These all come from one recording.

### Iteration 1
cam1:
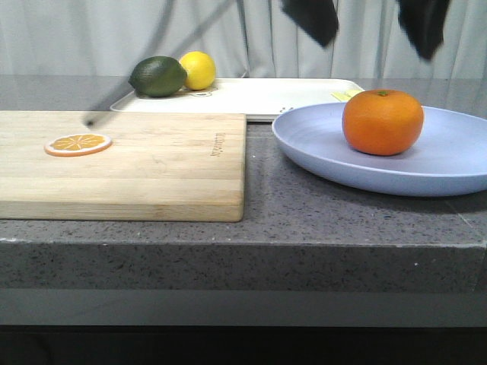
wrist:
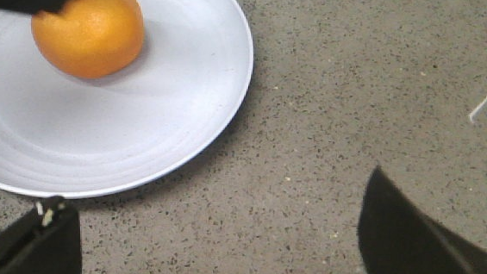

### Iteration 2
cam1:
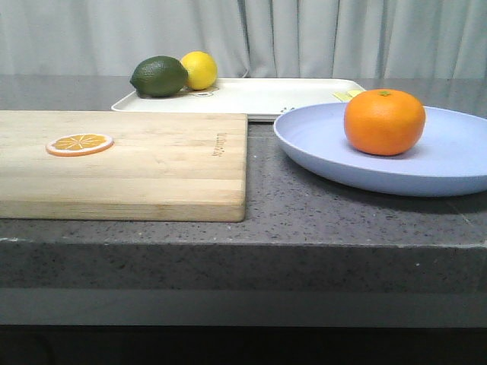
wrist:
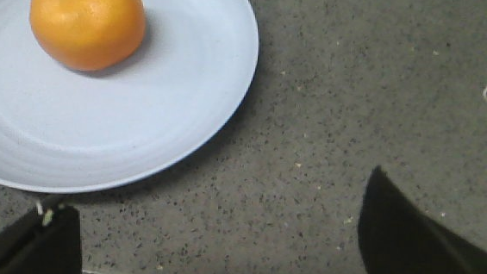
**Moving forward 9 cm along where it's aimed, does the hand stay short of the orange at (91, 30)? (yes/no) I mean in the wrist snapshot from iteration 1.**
yes

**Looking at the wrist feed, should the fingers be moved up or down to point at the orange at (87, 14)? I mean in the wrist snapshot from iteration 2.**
Should be up.

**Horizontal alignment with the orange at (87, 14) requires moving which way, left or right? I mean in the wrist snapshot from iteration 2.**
Left, no doubt.

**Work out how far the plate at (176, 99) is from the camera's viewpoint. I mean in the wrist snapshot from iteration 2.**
About 29.0 cm from the camera.

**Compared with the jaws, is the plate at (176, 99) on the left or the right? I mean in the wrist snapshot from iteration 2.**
Pretty sure it's left.

